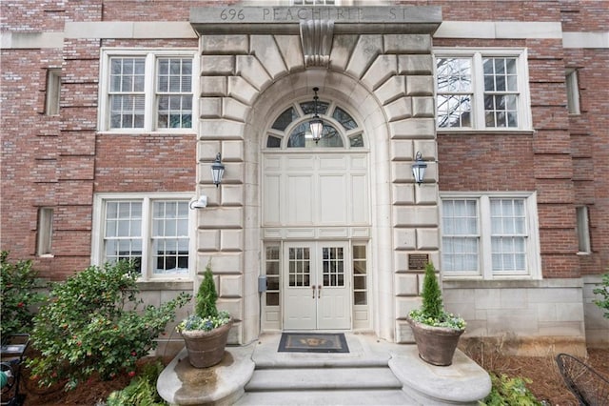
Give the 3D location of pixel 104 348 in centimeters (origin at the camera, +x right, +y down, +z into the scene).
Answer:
(-378, 274, 573)

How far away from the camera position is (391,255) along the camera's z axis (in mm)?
7453

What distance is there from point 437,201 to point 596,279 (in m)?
5.61

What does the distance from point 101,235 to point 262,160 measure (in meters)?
4.56

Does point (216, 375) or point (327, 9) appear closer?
point (216, 375)

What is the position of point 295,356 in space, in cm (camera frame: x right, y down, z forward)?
(-19, 330, 654)

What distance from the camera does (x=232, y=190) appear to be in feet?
24.0

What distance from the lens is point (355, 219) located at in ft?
26.6

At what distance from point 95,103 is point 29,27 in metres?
3.62

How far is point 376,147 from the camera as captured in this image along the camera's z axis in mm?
7977

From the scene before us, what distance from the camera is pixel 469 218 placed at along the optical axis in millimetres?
8195

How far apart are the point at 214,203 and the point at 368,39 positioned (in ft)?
18.2

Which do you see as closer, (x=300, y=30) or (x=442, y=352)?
(x=442, y=352)

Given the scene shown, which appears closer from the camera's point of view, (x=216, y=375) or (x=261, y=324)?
(x=216, y=375)

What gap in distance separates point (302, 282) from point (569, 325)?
6910mm

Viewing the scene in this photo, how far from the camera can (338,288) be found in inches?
315

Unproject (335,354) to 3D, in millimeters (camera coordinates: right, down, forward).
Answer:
(678, 3308, 6672)

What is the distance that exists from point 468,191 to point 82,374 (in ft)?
31.6

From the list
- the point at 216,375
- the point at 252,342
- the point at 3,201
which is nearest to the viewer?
the point at 216,375

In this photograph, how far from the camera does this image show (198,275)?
281 inches

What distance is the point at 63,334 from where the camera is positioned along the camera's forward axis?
5965 mm

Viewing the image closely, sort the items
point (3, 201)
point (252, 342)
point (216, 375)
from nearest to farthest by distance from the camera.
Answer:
point (216, 375) < point (252, 342) < point (3, 201)

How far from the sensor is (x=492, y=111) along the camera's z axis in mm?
8359
